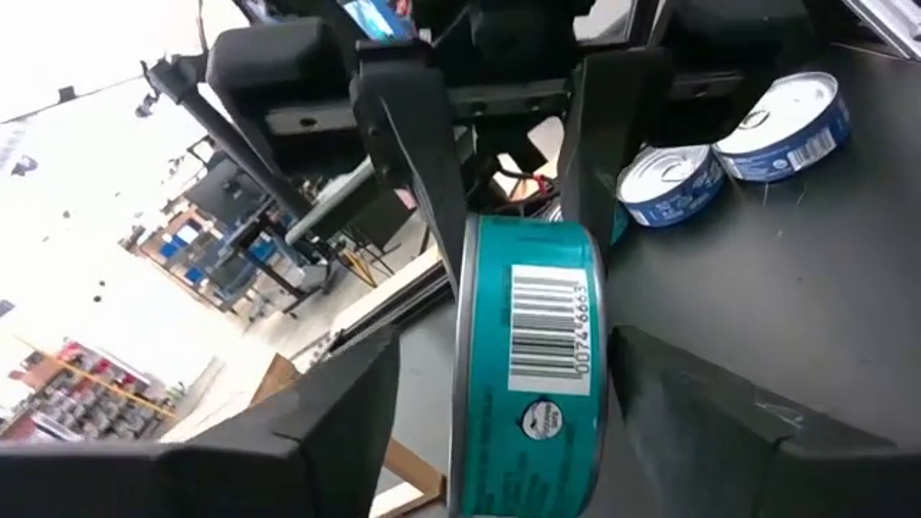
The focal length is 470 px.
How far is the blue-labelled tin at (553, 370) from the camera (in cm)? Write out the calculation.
Physical span ~ 3.2 cm
Opposite edges: (456, 365), (607, 373)
Span in pixels = sqrt((607 - 456)**2 + (373 - 365)**2) = 151 px
Depth = focal length * physical span / span in pixels = 470 * 3.2 / 151 = 10.0 cm
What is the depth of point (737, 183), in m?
0.369
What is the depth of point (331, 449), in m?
0.065
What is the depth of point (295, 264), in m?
4.556
